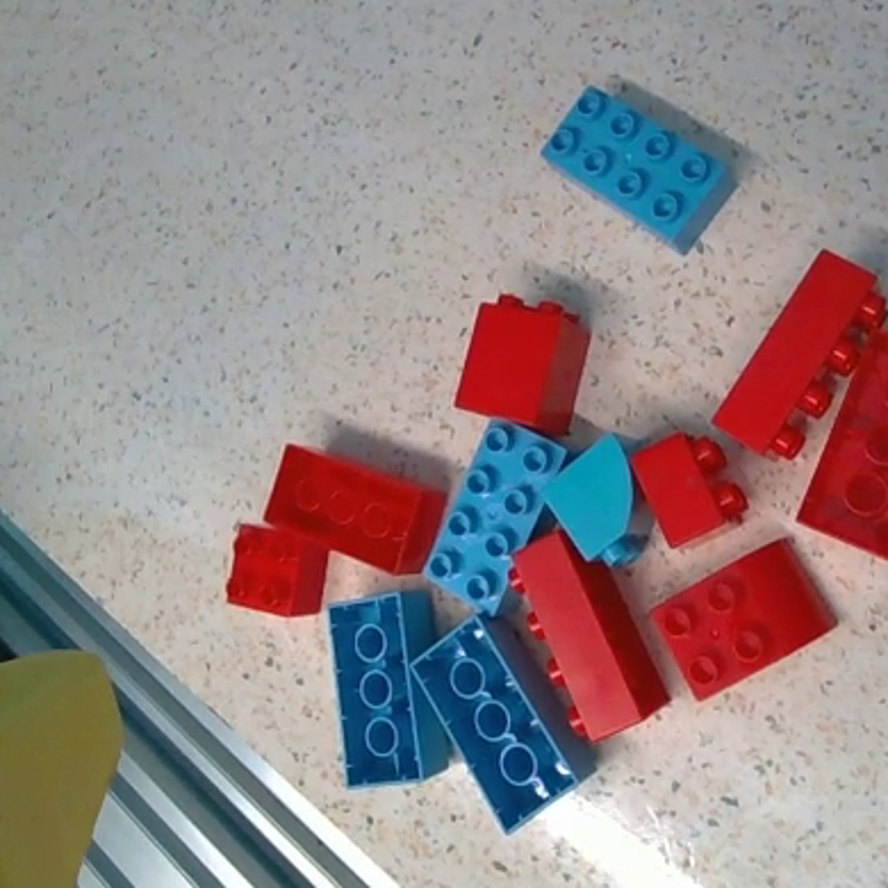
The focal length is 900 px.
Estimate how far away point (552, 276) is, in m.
0.34
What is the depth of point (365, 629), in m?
0.32
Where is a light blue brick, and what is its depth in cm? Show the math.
Location: (595, 504)
Opposite edges: (575, 459), (640, 553)
Size in pixels = sqrt((640 - 575)^2 + (553 - 459)^2) = 114 px
Actual size ≈ 3.8 cm
Distance from the camera = focal length * actual size / size in pixels = 900 * 3.8 / 114 = 30.0 cm
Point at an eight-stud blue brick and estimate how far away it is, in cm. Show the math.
Location: (611, 149)
Opposite edges: (567, 117), (713, 215)
Size in pixels = sqrt((713 - 567)^2 + (215 - 117)^2) = 176 px
Actual size ≈ 6.5 cm
Distance from the camera = focal length * actual size / size in pixels = 900 * 6.5 / 176 = 33.2 cm
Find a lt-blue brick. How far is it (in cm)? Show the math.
Location: (499, 709)
Opposite edges: (447, 636), (554, 800)
Size in pixels = sqrt((554 - 447)^2 + (800 - 636)^2) = 196 px
Actual size ≈ 6.4 cm
Distance from the camera = focal length * actual size / size in pixels = 900 * 6.4 / 196 = 29.4 cm
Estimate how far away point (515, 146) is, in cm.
35.6
